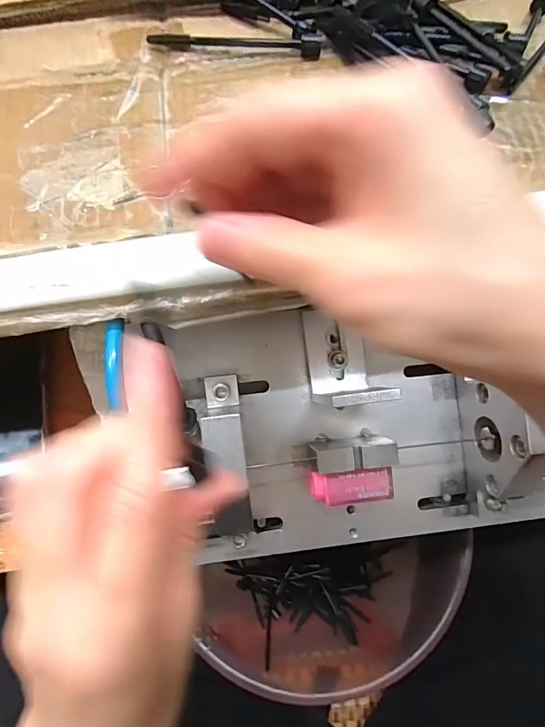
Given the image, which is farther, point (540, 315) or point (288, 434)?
point (288, 434)

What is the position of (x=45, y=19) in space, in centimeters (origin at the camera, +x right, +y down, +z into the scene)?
(-13.7, -20.8, 25.0)

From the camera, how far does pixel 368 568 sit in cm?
52.8

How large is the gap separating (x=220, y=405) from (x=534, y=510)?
8.99 inches

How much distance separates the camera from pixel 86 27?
24.9 cm

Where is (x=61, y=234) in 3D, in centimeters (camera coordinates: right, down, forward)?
(-10.3, -6.3, 20.3)

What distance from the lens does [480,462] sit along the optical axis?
0.853 ft

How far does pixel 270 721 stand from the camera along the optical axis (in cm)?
37.5

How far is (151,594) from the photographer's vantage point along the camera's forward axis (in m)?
0.114

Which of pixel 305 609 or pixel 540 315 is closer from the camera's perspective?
pixel 540 315

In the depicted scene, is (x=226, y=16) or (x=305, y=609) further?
(x=305, y=609)

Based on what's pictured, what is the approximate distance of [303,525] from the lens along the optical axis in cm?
27.1

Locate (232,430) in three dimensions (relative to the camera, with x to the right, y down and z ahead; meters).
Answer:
(-0.019, 0.032, 0.200)

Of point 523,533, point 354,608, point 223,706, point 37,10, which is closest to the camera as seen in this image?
point 37,10

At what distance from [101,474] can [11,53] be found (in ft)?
0.896

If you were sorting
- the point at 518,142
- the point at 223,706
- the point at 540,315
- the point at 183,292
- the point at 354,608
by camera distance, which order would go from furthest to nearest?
the point at 354,608 > the point at 223,706 > the point at 518,142 > the point at 183,292 > the point at 540,315

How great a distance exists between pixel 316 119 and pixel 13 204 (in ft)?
0.592

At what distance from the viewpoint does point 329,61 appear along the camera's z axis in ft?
0.786

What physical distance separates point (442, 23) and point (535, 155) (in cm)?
9.3

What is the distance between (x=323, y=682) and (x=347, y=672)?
2.9cm

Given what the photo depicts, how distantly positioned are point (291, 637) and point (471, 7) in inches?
23.17

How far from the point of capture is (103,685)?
0.106 metres

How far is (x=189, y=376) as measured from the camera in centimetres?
26.9
